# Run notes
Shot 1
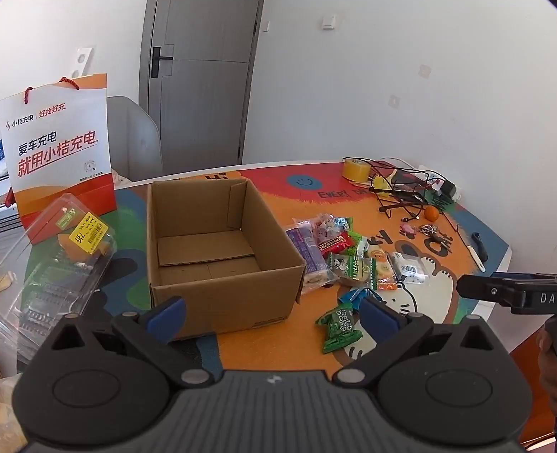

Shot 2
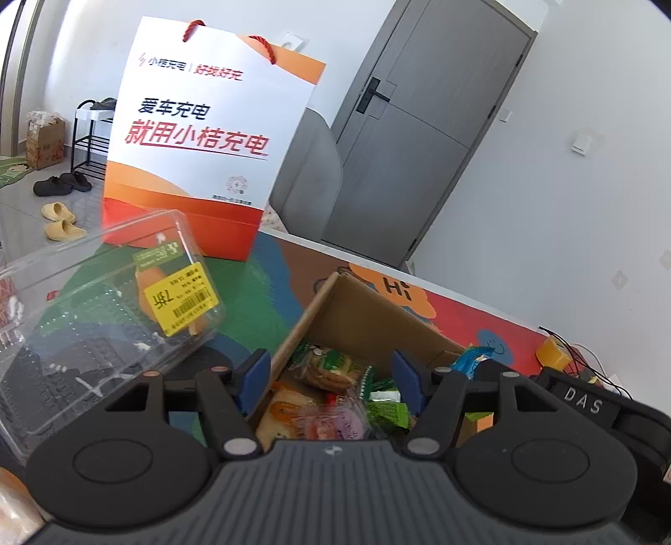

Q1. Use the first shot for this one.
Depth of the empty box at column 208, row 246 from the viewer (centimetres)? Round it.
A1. 40

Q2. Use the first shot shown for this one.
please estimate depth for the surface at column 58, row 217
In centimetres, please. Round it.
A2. 26

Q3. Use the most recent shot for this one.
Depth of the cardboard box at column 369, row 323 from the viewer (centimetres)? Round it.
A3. 28

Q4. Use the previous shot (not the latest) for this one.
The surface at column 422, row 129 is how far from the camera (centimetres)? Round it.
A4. 89

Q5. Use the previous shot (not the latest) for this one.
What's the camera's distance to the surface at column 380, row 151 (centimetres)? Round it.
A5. 109

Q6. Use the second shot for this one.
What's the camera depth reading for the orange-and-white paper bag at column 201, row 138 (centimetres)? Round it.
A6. 27

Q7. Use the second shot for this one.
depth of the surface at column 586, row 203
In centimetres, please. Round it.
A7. 87

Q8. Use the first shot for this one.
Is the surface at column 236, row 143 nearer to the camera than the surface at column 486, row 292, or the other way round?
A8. surface at column 486, row 292

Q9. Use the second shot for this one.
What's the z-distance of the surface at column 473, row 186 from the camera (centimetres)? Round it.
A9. 166

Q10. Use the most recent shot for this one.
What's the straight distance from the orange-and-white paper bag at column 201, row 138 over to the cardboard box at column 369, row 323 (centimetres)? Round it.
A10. 25

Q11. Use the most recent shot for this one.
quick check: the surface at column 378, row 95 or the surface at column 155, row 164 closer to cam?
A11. surface at column 155, row 164

